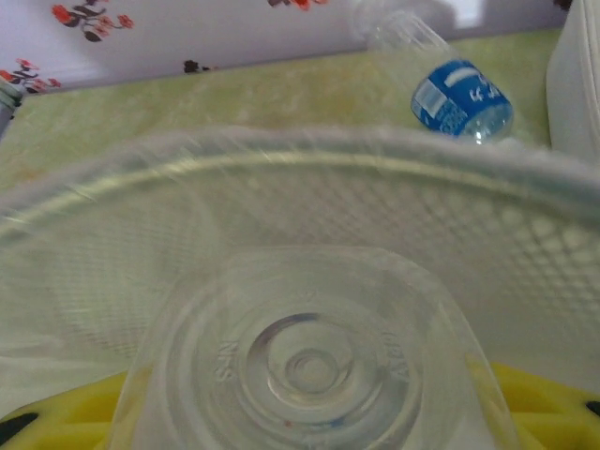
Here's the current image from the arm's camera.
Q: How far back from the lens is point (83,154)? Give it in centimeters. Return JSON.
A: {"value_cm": 53.3}
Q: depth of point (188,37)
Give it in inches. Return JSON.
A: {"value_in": 19.9}
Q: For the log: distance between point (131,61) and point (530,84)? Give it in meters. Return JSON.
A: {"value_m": 0.547}
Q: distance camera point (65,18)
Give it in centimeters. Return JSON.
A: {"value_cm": 51.0}
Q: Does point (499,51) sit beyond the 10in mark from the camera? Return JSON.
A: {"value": true}
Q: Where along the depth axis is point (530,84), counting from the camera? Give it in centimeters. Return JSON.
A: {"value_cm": 36.7}
